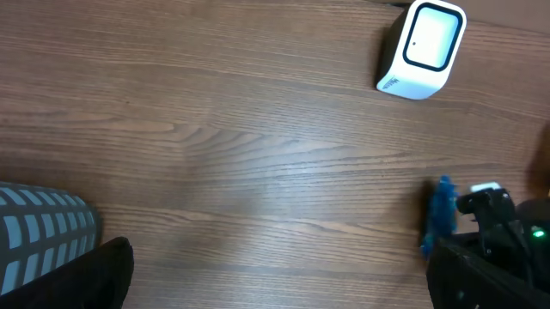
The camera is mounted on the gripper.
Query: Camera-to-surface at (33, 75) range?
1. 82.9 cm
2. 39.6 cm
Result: 2.
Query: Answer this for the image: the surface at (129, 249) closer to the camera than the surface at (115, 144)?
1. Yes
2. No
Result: 1.
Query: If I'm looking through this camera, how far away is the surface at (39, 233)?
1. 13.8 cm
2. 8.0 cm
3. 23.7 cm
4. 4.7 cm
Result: 3.
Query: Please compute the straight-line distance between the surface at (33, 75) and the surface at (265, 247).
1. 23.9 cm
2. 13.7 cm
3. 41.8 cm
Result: 3.
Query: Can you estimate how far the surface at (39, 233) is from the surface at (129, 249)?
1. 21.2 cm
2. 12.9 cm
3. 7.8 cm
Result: 1.
